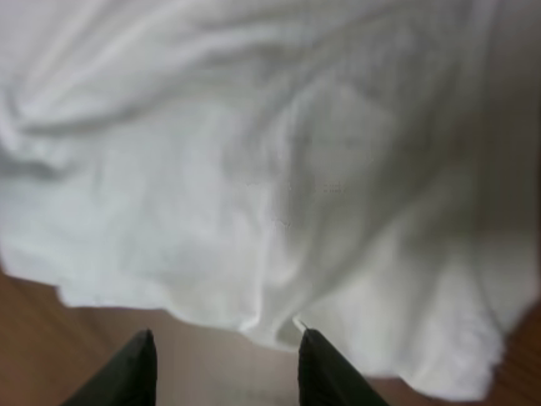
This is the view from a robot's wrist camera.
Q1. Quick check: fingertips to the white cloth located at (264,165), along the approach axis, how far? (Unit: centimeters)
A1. about 9.5 centimeters

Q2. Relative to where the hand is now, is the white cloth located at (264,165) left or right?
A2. right

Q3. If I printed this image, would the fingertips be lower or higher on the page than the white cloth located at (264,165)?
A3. lower

